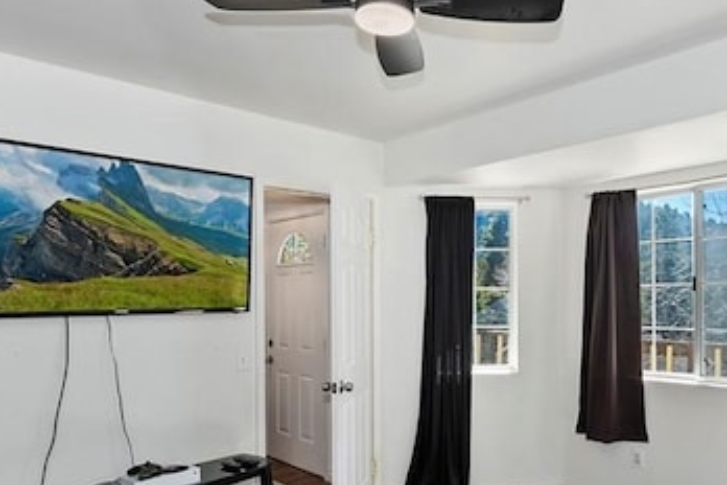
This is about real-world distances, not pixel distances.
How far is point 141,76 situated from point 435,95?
57.2 inches

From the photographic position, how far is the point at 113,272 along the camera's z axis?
322cm

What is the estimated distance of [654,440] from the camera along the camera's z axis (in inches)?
138

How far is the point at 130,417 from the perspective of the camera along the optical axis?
322 centimetres

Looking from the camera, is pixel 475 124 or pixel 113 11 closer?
pixel 113 11

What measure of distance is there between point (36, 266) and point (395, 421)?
7.73 ft

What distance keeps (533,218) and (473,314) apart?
0.83 m

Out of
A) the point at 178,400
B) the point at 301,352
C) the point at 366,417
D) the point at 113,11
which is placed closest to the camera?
the point at 113,11

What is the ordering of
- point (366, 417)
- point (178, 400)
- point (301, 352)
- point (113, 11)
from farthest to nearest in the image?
point (301, 352)
point (366, 417)
point (178, 400)
point (113, 11)

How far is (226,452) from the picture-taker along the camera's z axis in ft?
11.5

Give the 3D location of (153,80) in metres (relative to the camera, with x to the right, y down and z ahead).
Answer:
(-1.00, -0.78, 3.31)

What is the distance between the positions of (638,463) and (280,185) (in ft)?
9.58

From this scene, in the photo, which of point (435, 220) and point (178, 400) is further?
point (435, 220)

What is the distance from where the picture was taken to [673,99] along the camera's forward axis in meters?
2.57

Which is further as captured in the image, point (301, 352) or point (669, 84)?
point (301, 352)

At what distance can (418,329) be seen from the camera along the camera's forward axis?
168 inches

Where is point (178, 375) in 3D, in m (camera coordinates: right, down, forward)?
(-0.96, 0.73, 3.38)

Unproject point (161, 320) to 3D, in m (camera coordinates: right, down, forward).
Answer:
(-1.02, 0.43, 3.36)

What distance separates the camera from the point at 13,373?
117 inches

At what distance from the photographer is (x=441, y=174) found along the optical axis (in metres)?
3.88

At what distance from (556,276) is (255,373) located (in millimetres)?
2154

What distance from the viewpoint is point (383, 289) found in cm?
428

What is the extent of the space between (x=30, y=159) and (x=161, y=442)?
1.49 m
